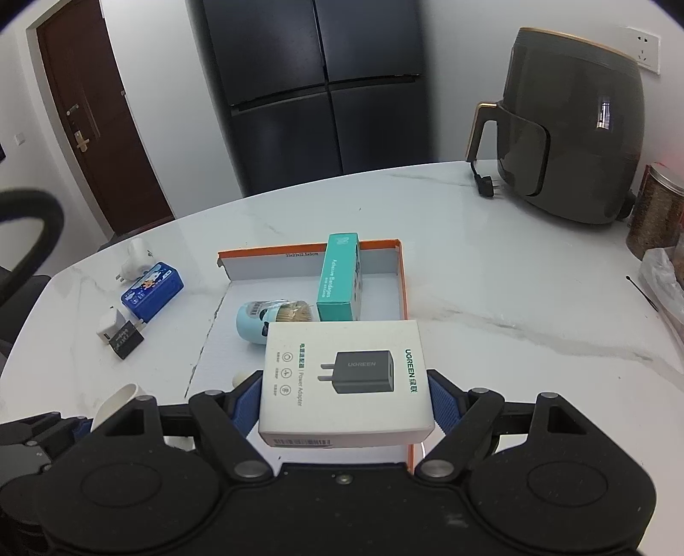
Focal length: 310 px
The image puts the spot at pixel x=229, y=128 at a depth of 1.14 m.
The depth at the spot at pixel x=260, y=430 is 0.11 m.
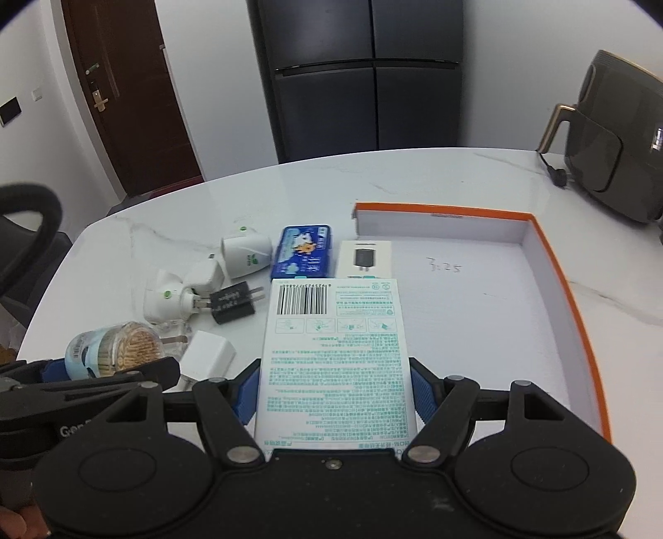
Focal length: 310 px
The image puts the spot at pixel x=173, y=100 at a depth of 1.62 m.
The depth at the spot at pixel x=462, y=193 is 0.45 m.
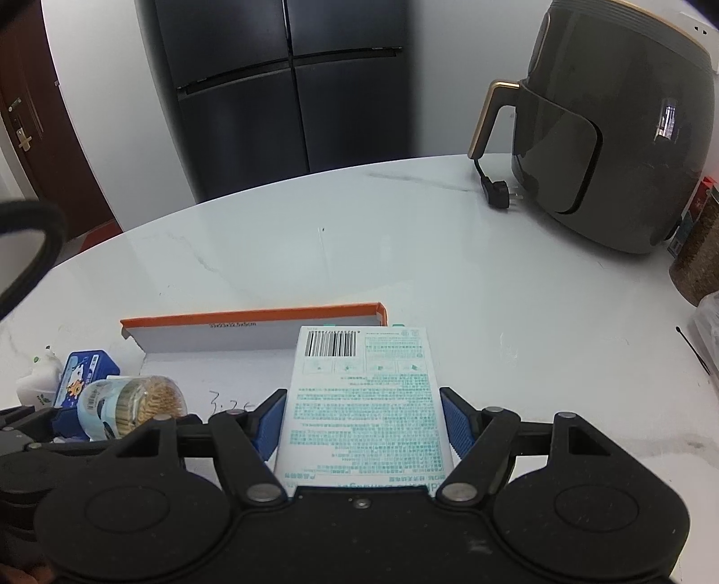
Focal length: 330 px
The image puts the spot at pixel x=398, y=217 at a depth of 0.38 m.
The depth at the spot at pixel x=348, y=289 is 0.31 m.
